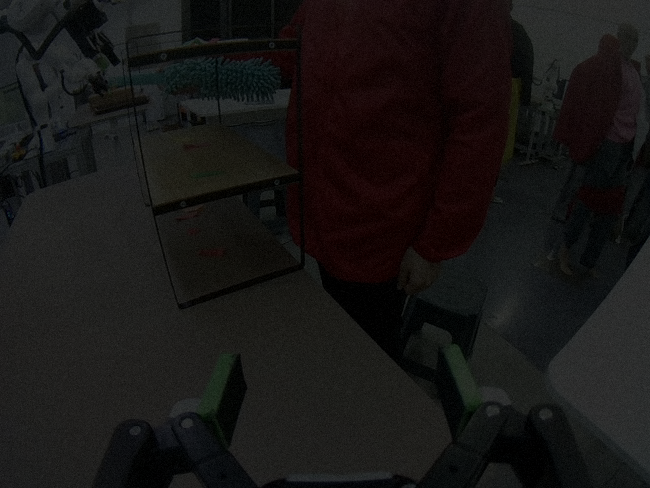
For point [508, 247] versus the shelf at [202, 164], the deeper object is point [508, 247].
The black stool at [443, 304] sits 122cm from the camera.
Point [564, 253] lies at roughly 204cm from the camera.
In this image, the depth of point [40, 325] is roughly 44cm.
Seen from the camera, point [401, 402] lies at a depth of 38cm.
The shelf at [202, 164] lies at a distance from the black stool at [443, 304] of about 96cm.
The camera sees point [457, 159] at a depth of 50cm.
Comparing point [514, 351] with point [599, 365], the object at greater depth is point [514, 351].
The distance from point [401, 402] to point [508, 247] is 232cm.
